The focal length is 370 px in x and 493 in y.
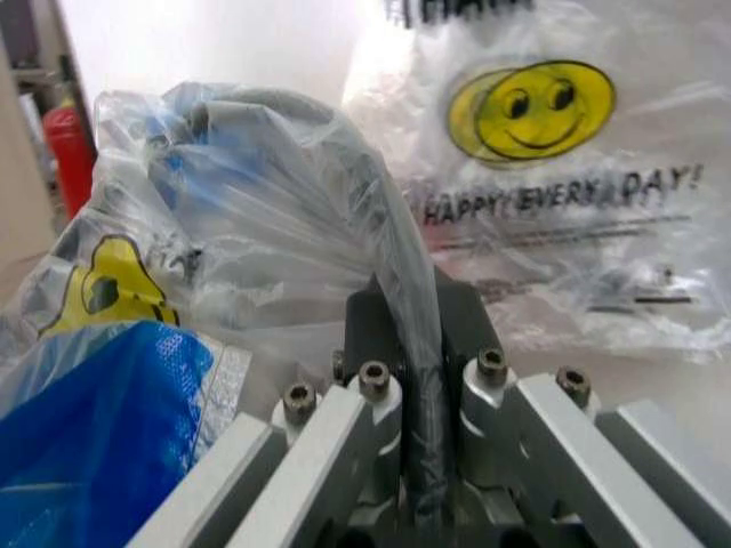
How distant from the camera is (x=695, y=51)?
25.8 cm

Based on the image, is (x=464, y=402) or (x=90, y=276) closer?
(x=464, y=402)

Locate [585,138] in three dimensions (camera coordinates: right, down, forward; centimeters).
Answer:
(18.7, -8.7, 30.6)

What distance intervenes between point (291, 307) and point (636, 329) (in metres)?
0.310

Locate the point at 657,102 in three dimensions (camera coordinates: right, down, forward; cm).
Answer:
(22.5, -10.0, 27.7)

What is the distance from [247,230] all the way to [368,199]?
0.064 metres

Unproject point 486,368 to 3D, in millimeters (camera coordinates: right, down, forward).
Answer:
(29, 16, 85)

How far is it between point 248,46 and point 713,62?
46.5cm

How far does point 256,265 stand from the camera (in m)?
0.150

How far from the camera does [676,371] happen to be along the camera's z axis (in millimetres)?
317

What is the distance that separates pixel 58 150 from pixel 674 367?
1.021 m

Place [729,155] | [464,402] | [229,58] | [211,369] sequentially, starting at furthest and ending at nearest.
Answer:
[229,58]
[729,155]
[211,369]
[464,402]

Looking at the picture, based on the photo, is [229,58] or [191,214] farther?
[229,58]

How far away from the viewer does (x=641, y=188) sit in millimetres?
297

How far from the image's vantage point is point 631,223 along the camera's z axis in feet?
0.997

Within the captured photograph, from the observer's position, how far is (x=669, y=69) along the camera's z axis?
0.268 meters

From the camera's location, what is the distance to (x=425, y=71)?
32.4 cm

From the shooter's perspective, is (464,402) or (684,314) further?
(684,314)

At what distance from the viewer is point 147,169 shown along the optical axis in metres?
0.164

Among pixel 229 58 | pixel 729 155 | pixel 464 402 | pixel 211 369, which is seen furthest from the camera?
pixel 229 58

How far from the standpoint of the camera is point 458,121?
1.074 ft

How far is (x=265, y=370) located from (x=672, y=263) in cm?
32.7

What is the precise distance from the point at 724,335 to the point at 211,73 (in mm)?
608
